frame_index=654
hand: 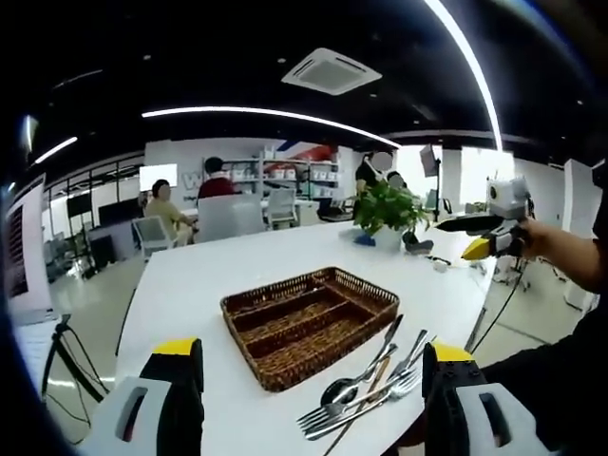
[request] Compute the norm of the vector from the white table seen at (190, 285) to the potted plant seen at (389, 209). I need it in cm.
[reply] 82 centimeters.
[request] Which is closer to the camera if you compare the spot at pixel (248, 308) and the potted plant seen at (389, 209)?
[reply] The spot at pixel (248, 308).
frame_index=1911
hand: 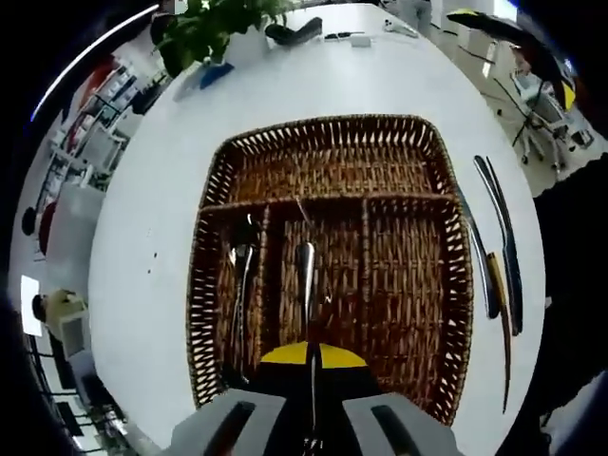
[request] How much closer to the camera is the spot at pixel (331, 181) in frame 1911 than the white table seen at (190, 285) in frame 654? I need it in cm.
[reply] 35 centimeters.
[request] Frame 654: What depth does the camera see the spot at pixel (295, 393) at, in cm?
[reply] 25 centimeters.
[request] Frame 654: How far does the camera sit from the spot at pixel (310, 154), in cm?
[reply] 543 centimeters.
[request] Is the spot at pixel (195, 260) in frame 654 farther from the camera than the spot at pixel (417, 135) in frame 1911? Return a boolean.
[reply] True
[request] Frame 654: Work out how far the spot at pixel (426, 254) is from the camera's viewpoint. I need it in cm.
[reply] 86 centimeters.
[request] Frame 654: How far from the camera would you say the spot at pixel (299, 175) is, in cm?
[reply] 398 centimeters.
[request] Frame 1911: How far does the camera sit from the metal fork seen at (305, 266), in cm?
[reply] 19 centimeters.
